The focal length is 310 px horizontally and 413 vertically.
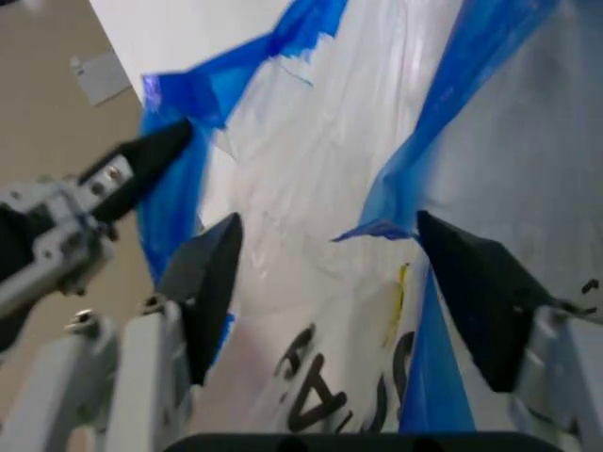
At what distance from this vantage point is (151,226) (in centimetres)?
17.6

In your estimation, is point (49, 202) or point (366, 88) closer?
point (49, 202)

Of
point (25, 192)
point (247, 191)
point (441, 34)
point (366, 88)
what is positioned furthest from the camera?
point (247, 191)

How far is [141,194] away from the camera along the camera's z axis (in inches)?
6.56

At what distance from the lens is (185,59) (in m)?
0.514

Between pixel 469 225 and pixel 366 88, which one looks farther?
pixel 366 88

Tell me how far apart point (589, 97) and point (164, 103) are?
0.234m

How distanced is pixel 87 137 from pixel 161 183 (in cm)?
205.1

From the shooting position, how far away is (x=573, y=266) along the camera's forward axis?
19.9 centimetres

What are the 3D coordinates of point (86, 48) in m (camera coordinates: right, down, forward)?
(-1.289, -0.825, 1.842)

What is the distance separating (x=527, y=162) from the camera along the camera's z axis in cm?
18.9

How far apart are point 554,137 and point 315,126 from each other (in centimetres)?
23.5

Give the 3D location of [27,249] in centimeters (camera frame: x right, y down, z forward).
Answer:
(-12.7, 0.7, 14.3)

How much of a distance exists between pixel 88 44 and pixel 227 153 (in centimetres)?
190.5

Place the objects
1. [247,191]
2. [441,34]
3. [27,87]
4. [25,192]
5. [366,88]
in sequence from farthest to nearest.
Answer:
[27,87]
[247,191]
[366,88]
[441,34]
[25,192]

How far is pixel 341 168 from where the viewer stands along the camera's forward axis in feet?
1.187

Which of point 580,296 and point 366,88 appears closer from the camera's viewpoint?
point 580,296

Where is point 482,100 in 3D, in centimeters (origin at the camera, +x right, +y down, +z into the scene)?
(11.5, -6.0, 18.7)

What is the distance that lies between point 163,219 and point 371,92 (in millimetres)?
211

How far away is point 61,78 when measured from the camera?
5.826 feet

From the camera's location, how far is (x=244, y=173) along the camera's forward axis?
1.721ft

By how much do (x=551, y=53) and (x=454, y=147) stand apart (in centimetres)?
6.1

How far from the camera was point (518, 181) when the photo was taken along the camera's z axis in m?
0.196
